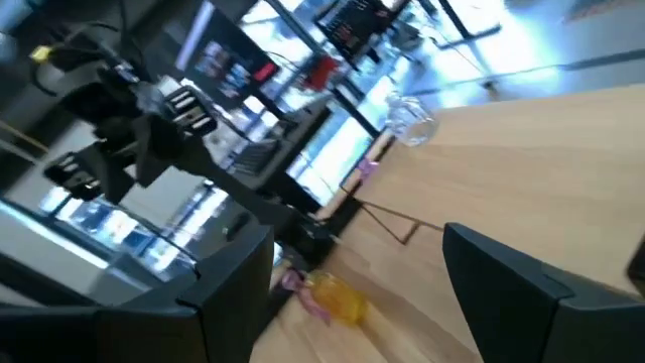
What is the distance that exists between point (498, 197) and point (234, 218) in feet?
3.57

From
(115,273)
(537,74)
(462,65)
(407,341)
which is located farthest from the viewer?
(462,65)

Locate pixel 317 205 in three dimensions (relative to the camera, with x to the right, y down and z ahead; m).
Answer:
(-0.042, 0.083, 1.184)

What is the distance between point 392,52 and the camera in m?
3.31

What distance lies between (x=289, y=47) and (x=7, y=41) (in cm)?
231.2

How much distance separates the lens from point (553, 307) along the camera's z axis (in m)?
0.06

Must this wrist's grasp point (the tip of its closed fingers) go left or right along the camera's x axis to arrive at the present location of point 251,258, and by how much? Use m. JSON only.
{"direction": "left", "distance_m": 0.030}

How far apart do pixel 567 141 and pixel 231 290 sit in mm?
357

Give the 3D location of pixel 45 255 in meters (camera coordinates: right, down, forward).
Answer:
(-2.469, 0.638, 2.810)

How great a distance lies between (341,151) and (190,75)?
67.18 inches

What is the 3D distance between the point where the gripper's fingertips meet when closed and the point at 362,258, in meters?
0.59

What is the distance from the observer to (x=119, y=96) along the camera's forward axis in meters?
0.34

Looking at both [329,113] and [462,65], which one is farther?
[462,65]

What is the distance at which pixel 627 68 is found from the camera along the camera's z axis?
5.107 feet

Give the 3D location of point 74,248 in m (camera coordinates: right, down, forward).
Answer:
(-2.354, 0.611, 2.976)

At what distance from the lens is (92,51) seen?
36.2 cm

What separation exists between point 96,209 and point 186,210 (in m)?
0.84

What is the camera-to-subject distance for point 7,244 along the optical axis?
269.4cm

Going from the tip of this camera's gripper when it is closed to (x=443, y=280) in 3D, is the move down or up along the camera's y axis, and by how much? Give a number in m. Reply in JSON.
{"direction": "down", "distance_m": 0.132}

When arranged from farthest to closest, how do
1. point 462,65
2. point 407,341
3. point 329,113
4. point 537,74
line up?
point 462,65 → point 537,74 → point 329,113 → point 407,341

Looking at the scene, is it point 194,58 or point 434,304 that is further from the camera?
point 194,58

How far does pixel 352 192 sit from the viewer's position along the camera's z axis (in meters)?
0.88

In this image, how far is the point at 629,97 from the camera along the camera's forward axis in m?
0.30

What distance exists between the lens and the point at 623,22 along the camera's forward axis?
5.811 ft

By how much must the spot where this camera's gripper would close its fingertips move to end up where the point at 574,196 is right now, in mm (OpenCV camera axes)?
(196, -7, 164)

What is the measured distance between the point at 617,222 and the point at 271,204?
2.015ft

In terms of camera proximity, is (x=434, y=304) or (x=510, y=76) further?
(x=510, y=76)
